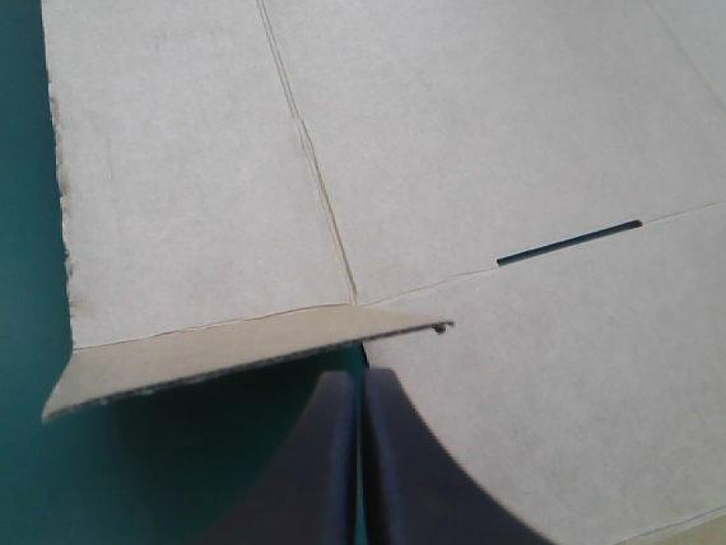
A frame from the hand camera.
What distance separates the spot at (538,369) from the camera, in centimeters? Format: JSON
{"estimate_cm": 23.0}

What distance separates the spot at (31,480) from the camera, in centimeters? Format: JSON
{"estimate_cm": 22.1}

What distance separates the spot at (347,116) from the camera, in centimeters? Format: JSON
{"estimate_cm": 27.5}

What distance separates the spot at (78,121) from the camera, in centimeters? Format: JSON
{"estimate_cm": 27.6}

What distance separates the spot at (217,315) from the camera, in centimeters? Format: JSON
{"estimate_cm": 24.1}

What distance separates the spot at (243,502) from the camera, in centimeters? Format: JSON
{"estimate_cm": 7.6}

